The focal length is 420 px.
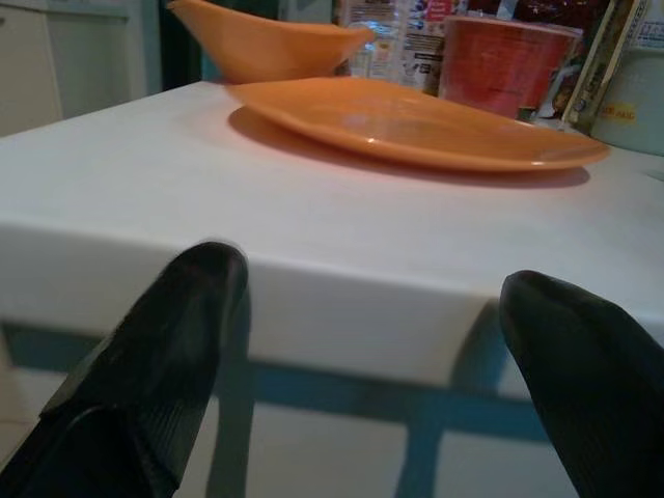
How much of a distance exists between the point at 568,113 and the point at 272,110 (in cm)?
44.5

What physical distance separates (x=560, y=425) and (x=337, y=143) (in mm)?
150

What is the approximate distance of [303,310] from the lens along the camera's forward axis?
4.57 inches

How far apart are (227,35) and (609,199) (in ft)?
0.993

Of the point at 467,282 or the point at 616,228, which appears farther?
the point at 616,228

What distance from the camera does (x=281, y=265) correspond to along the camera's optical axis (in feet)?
0.368

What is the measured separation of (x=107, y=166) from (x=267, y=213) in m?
0.066

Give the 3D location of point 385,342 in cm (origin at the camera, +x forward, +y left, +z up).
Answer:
(11.9, -1.3, -2.6)

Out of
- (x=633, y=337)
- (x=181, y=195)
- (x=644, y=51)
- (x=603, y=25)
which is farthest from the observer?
(x=603, y=25)

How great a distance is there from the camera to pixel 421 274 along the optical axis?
0.382ft

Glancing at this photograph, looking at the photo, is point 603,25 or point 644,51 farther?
point 603,25

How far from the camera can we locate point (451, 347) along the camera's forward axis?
0.118 meters

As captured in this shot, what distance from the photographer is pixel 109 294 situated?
0.116m

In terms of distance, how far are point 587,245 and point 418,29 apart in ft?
1.361

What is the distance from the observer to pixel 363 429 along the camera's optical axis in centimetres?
16.3

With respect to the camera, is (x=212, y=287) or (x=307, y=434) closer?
(x=212, y=287)

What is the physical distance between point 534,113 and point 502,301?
1.334 ft

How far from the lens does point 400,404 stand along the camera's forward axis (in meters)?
0.155

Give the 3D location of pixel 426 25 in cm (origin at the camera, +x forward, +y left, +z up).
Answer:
(48.3, -10.2, 25.7)

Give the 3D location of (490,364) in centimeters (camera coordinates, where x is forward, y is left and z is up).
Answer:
(12.1, -4.3, -3.3)

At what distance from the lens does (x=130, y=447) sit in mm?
58

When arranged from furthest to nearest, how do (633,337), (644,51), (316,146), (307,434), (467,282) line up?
(644,51) > (316,146) > (307,434) > (467,282) > (633,337)

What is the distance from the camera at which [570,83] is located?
19.59 inches
